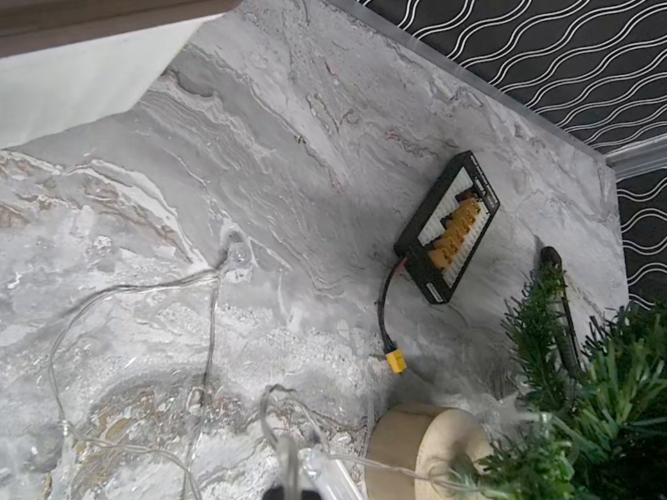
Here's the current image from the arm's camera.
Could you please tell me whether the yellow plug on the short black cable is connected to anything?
No, the yellow plug is lying loose and isn't connected to anything.

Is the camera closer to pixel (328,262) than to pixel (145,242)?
no

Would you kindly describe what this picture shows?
A black-framed board with a row of yellow connectors and a short cable lies on a grey marbled surface, with a clear wire, a round beige object and green artificial-looking branches nearby.

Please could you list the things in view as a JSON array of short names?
["black-framed board with yellow connectors", "short black cable with yellow plug", "clear wire", "round beige object", "green artificial-looking branches", "black stick-like object", "grey marbled surface", "black wall covering with white wavy lines", "white panel with brown edge"]

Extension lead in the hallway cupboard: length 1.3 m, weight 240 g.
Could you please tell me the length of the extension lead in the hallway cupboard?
The extension lead in the hallway cupboard is 1.3 m long.

